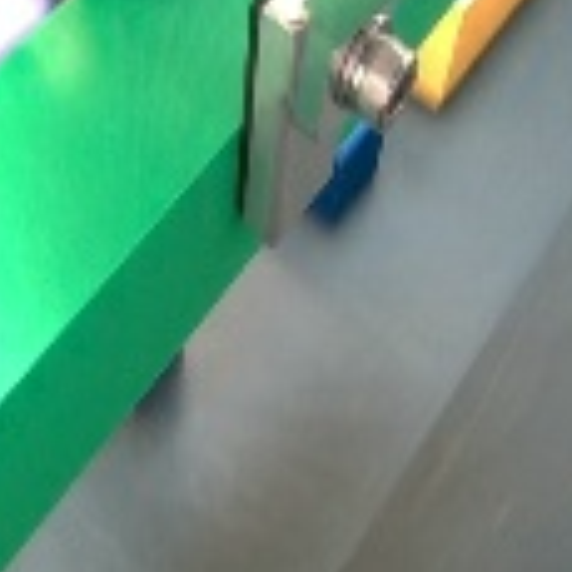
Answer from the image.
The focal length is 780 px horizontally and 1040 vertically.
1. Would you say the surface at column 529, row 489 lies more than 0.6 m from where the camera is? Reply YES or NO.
NO.
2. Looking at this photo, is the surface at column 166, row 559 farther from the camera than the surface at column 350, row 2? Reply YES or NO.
YES.
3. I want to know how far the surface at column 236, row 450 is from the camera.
0.310 m.
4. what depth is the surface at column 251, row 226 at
0.132 m.
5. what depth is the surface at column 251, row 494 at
0.302 m.
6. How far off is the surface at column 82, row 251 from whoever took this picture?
0.109 m.
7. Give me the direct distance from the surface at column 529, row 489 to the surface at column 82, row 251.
0.191 m.
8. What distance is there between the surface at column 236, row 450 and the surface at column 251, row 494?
0.015 m.
